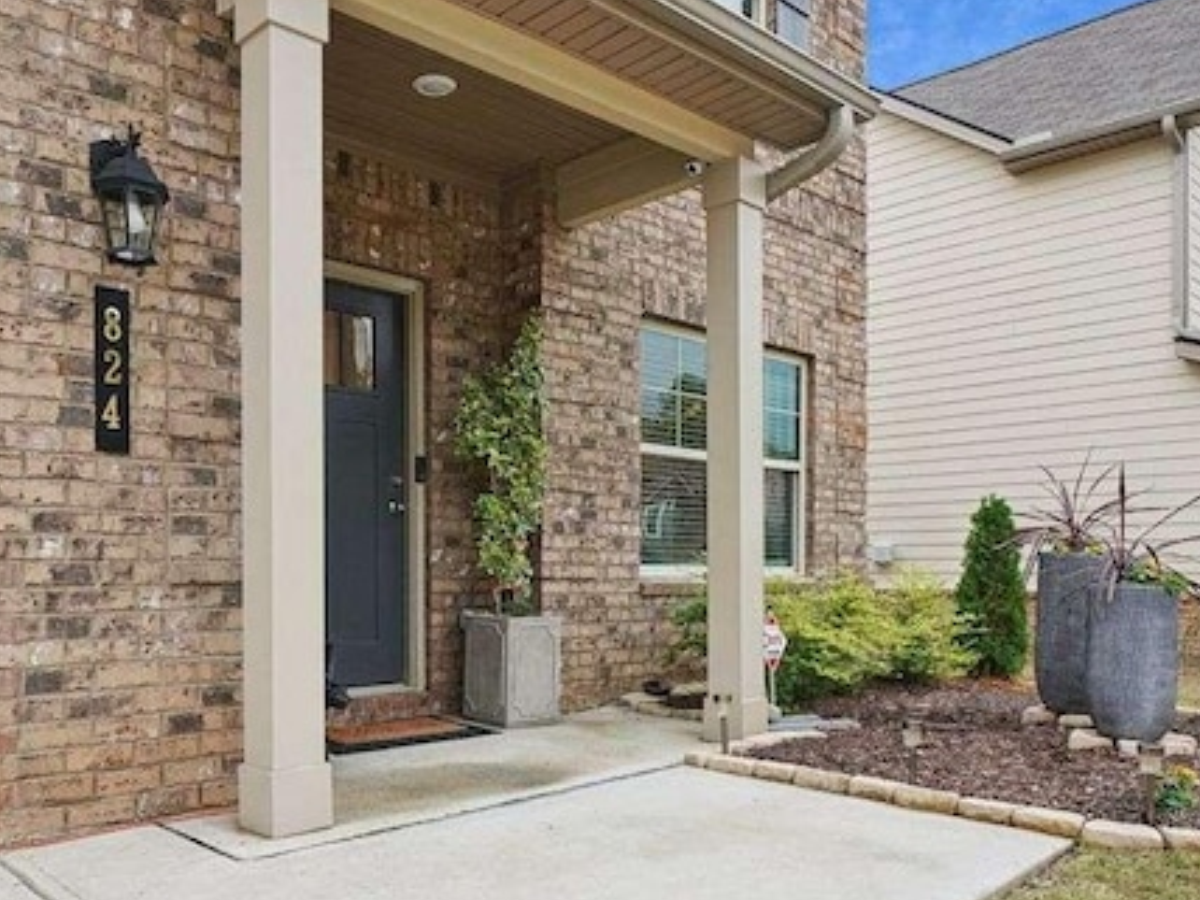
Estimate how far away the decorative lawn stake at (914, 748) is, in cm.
480.9
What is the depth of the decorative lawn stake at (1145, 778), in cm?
364.3
